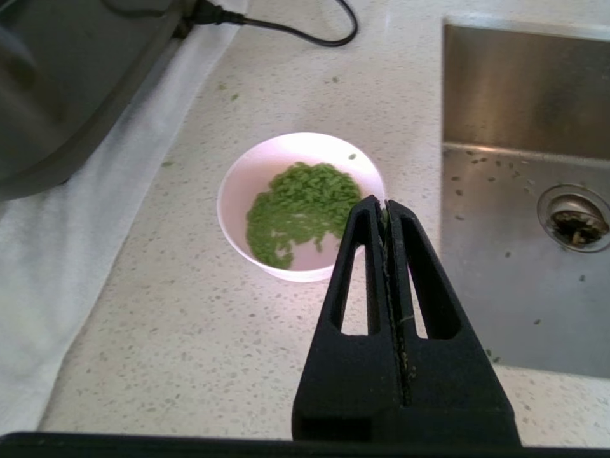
Query: is the spot at (x=281, y=158) nearer to camera compared to the spot at (x=396, y=98)
Result: Yes
Query: is the spot at (x=296, y=51) nearer to camera compared to the spot at (x=46, y=336)
Result: No
Query: is the spot at (x=207, y=185) nearer to camera compared to the spot at (x=33, y=171)
Result: No
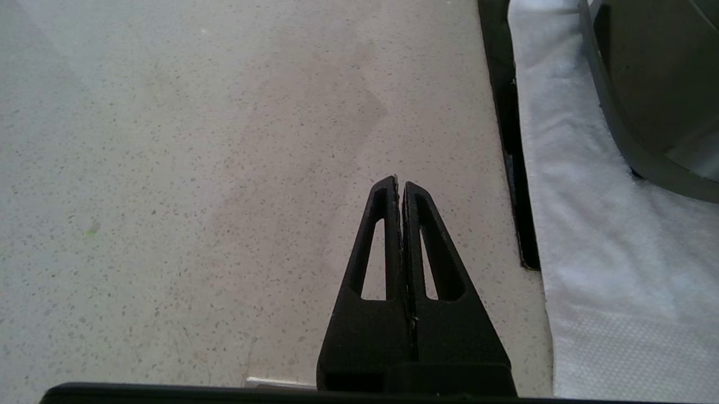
Query: is the spot at (x=351, y=226) nearer to camera compared to the spot at (x=140, y=119)
Result: Yes
Query: is the spot at (x=158, y=149) nearer to camera compared to the spot at (x=2, y=347)
Result: No
Query: is the spot at (x=160, y=310) nearer to camera compared to the spot at (x=471, y=156)
Result: Yes
